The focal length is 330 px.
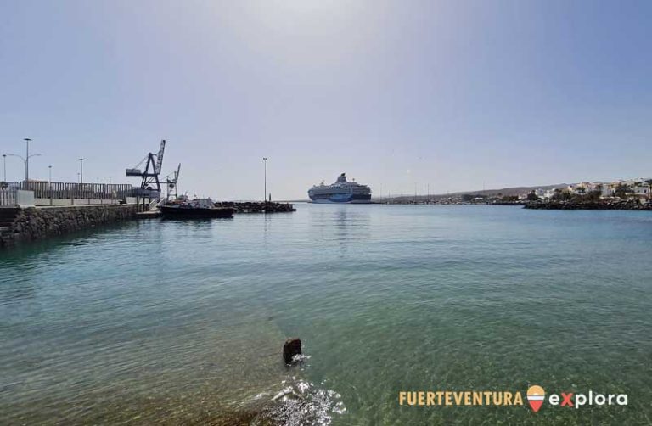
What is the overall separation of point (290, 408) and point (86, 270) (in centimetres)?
1451

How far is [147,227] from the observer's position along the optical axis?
4109 cm

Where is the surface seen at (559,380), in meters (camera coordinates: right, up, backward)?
(4.18, -3.00, -5.93)

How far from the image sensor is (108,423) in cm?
463

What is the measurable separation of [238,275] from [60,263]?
32.4 feet

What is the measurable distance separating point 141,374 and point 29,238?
2655 centimetres

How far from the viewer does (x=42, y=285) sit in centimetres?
1233

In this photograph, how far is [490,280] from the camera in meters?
13.4

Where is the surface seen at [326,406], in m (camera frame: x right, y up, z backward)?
(0.01, -2.97, -5.08)

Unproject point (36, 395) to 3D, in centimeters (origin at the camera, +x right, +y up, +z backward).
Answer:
(-463, -291, -529)

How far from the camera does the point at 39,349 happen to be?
6953 millimetres

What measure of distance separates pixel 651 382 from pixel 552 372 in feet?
5.05

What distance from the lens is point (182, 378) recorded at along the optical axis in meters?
5.80

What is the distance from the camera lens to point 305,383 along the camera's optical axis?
18.7 feet

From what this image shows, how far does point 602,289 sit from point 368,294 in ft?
28.5

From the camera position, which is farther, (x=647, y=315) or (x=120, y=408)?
(x=647, y=315)

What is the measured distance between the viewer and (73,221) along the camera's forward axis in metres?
33.4

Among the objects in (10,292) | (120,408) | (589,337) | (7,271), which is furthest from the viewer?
(7,271)

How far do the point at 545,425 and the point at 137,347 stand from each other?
7.53m

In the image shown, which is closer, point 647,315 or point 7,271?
point 647,315

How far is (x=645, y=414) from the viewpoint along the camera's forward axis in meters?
4.99

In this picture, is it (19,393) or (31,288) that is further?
(31,288)

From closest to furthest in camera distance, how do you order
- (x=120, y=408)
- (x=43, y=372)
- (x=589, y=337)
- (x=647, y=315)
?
(x=120, y=408)
(x=43, y=372)
(x=589, y=337)
(x=647, y=315)
